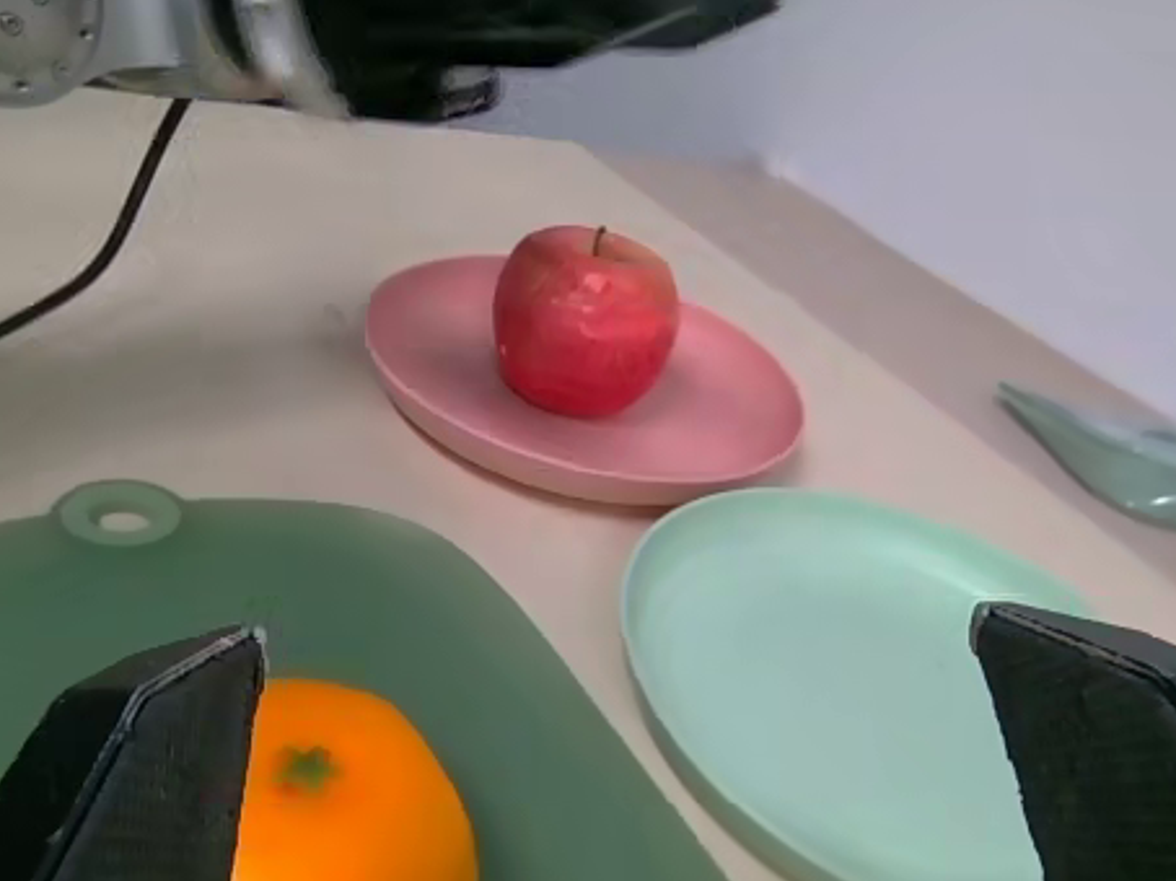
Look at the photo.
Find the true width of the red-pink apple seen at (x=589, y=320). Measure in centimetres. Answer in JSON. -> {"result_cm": 7.7}
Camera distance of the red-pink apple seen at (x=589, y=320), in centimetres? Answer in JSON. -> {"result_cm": 40.4}
